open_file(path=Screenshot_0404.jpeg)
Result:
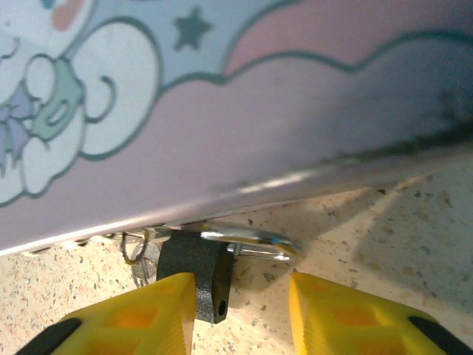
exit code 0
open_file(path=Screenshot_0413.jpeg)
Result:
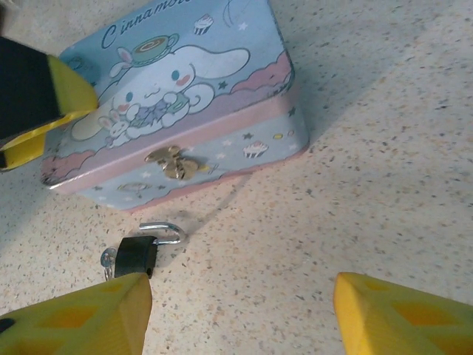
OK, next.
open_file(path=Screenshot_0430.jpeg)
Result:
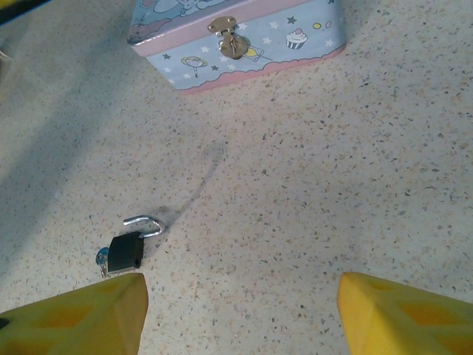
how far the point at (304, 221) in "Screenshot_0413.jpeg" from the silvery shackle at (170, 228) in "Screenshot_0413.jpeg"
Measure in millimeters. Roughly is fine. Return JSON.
{"value_mm": 93}
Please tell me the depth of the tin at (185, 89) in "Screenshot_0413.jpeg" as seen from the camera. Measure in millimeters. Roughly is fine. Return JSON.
{"value_mm": 170}
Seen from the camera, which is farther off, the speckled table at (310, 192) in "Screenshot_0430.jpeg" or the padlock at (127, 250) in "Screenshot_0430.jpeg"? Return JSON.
{"value": "padlock"}
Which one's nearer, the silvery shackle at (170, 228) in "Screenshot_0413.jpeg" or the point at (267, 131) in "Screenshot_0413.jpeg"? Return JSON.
{"value": "point at (267, 131) in \"Screenshot_0413.jpeg\""}
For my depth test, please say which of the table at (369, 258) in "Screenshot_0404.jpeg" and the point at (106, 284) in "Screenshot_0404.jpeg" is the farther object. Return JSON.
{"value": "point at (106, 284) in \"Screenshot_0404.jpeg\""}
